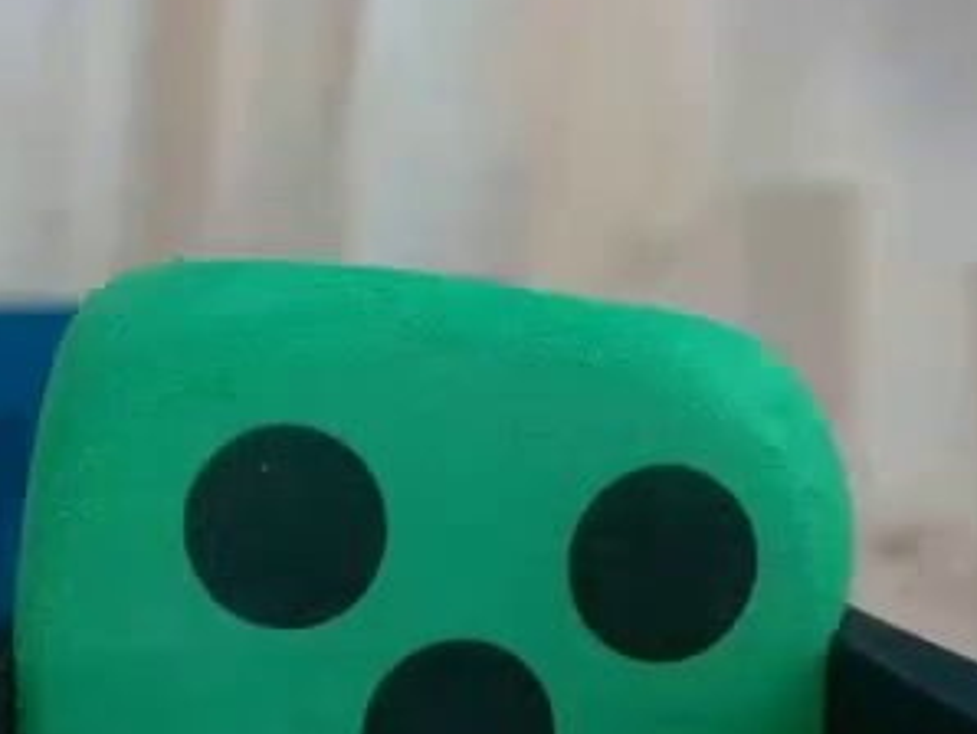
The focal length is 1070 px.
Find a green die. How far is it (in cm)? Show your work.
Position in the image: (440, 535)
Opposite edges: (22, 663), (822, 686)
Size in pixels = sqrt((822 - 22)^2 + (686 - 663)^2) = 800 px
Physical size ≈ 7.0 cm
Distance = focal length * physical size / size in pixels = 1070 * 7.0 / 800 = 9.4 cm
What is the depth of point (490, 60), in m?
0.301
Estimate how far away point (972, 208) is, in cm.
26.7
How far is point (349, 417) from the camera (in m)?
0.089
